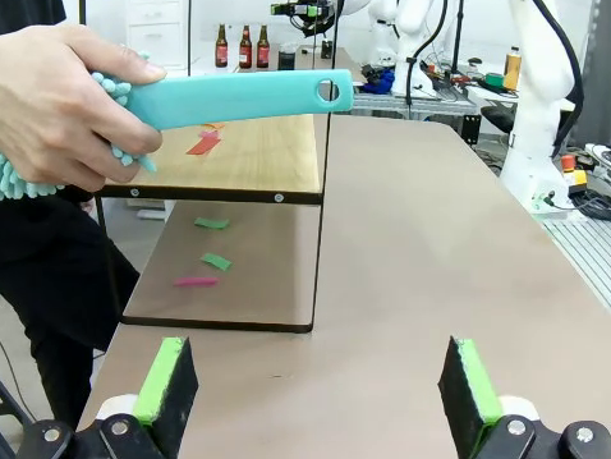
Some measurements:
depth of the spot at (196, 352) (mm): 440
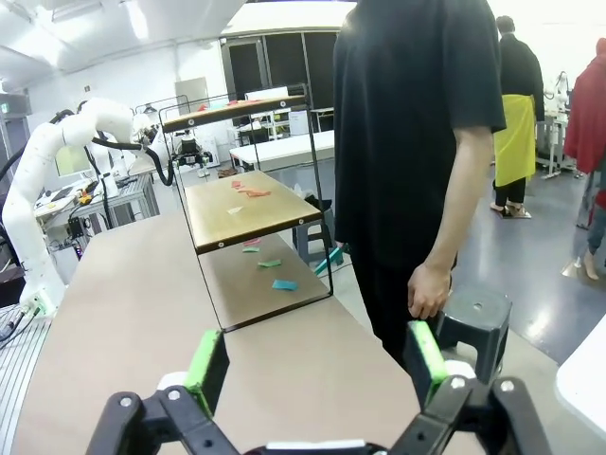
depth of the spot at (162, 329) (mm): 570
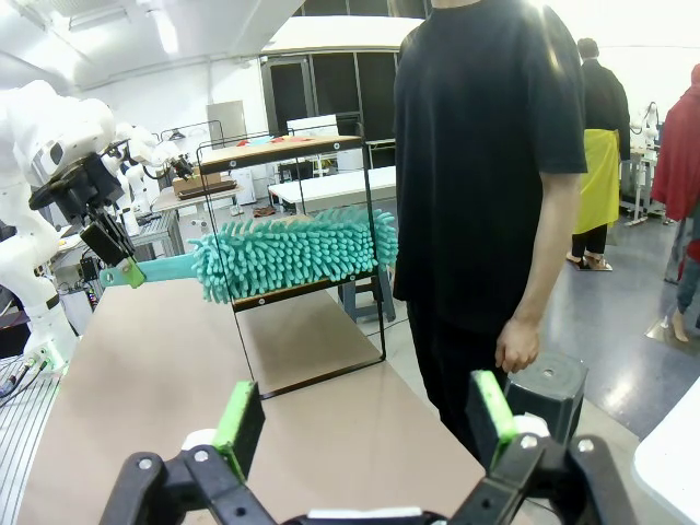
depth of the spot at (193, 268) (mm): 484
